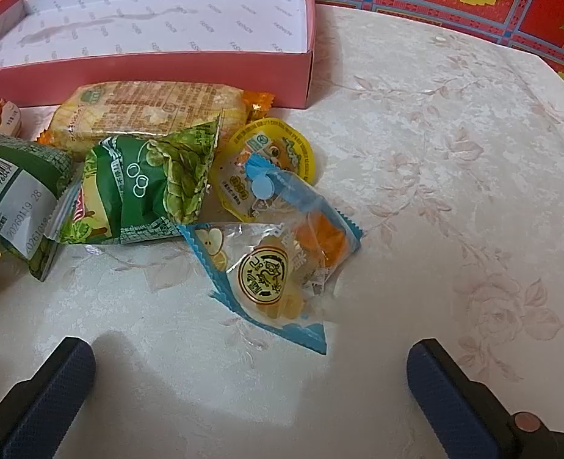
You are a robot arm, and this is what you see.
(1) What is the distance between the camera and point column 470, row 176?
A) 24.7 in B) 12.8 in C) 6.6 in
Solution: C)
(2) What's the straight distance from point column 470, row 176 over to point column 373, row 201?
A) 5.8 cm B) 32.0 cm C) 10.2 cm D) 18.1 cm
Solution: A)
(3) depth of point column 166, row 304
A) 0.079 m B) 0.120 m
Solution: B)
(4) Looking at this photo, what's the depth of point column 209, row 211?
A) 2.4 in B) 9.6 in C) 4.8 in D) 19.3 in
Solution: C)
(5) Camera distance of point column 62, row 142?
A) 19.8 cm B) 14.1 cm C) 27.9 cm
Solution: B)
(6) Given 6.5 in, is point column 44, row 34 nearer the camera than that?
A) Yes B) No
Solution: B)
